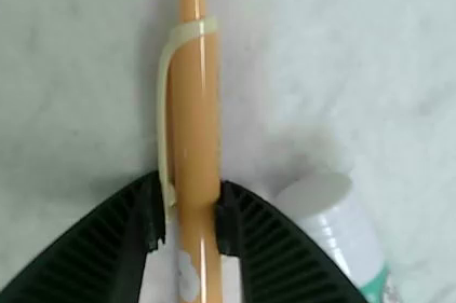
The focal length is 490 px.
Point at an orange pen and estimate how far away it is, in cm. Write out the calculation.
Location: (195, 112)
Opposite edges: (160, 175), (220, 174)
Size in pixels = sqrt((220 - 160)^2 + (175 - 174)^2) = 60 px
True size: about 1.5 cm
Distance from the camera = focal length * true size / size in pixels = 490 * 1.5 / 60 = 12.2 cm
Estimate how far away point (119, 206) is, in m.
0.114
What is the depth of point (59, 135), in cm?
12.2
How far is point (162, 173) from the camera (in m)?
0.123
